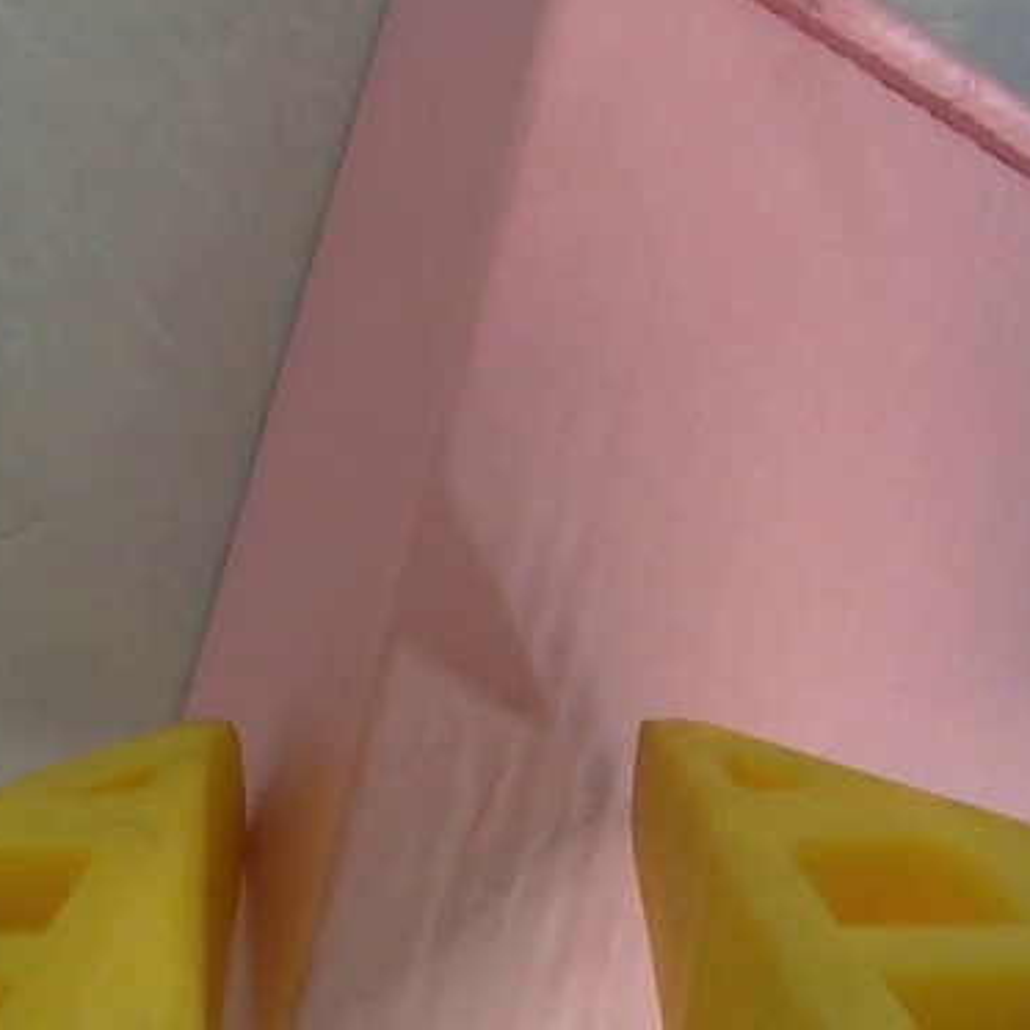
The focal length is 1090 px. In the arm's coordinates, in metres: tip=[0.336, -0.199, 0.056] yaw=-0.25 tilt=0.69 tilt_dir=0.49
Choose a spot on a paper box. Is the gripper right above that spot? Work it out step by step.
Paper box: at (749, 423)
Where the gripper would land: (438, 781)
Offset right in the image ≈ 0.033 m
Offset up in the image ≈ 0.030 m
Image right, in the arm's axes = (cos(yaw), sin(yaw)) = (cos(-0.25), sin(-0.25)) = (0.969, -0.247)
Image up, in the arm's axes = (-sin(yaw), cos(yaw)) = (0.247, 0.969)
Move = offset right × image right + offset up × image up = 0.033 × (0.969, -0.247) + 0.030 × (0.247, 0.969) = (0.039, 0.021) m
Target = tip + move = (0.336, -0.199) + (0.039, 0.021) = (0.375, -0.178) m
Length of the move = √(0.039² + 0.021²) = 0.044 m
Lined up (within 0.02 m)? 0.044 ≥ 0.02, so no
